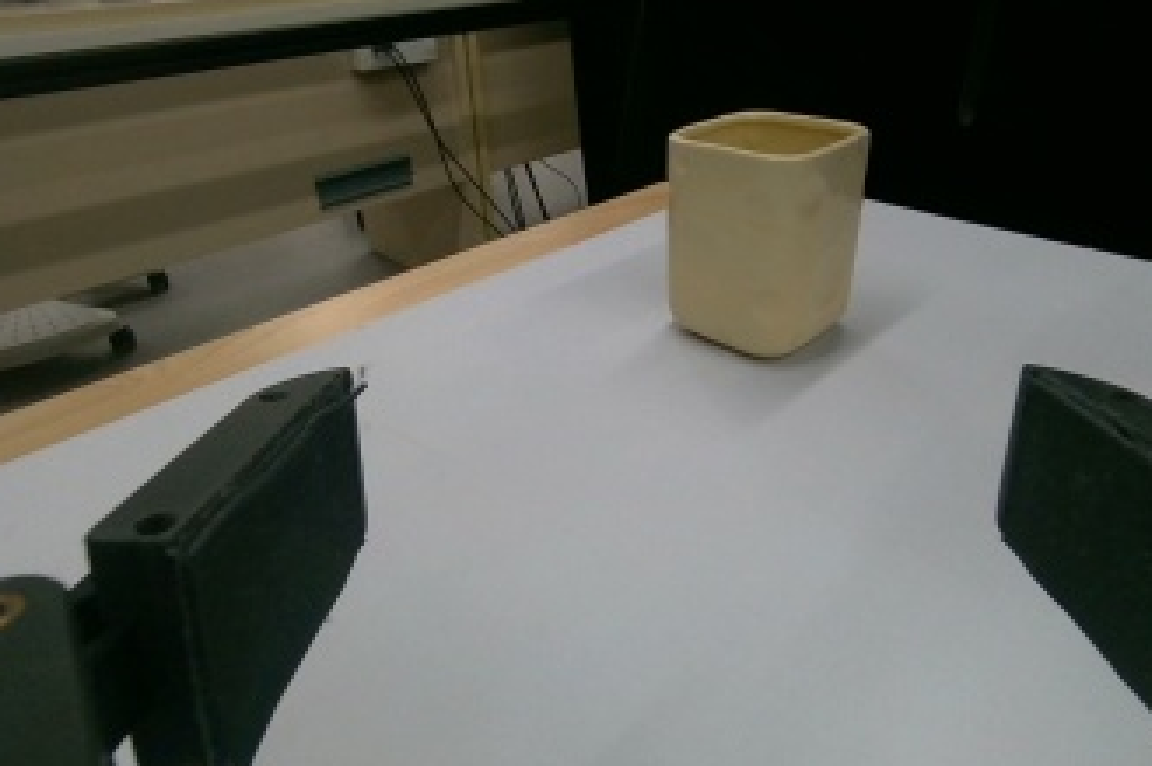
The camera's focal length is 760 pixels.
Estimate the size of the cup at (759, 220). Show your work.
Real size ≈ 13.5 cm
Endpoints: (745, 353), (772, 113)
Size in the image = sqrt((772 - 745)^2 + (353 - 113)^2) = 242 px
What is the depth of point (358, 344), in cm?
43.3
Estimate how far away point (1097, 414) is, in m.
0.081
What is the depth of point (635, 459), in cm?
33.3
